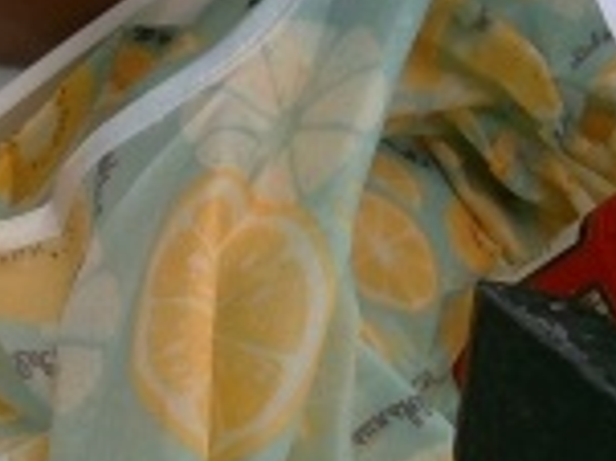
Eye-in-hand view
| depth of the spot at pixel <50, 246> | 17.4 cm |
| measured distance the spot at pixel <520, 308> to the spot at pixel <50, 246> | 10.5 cm |
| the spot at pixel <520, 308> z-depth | 10.0 cm |
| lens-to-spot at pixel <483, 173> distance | 34.7 cm |
